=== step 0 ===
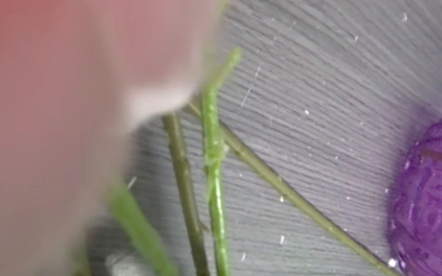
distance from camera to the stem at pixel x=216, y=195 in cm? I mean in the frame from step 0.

12.1

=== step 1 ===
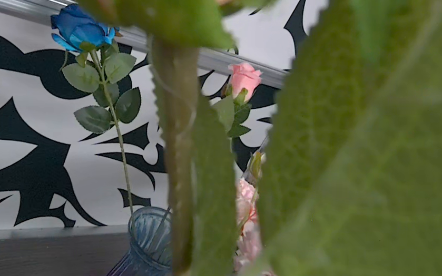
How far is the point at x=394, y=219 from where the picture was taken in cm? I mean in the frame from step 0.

21.1

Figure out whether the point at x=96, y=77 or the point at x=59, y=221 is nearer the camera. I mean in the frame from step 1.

point at x=96, y=77

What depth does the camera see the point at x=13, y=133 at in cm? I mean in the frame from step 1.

54.2

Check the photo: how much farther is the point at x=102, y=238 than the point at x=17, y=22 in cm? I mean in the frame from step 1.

27.5

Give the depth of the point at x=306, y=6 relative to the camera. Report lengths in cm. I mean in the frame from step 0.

13.2

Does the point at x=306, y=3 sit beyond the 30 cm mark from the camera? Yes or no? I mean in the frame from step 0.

no

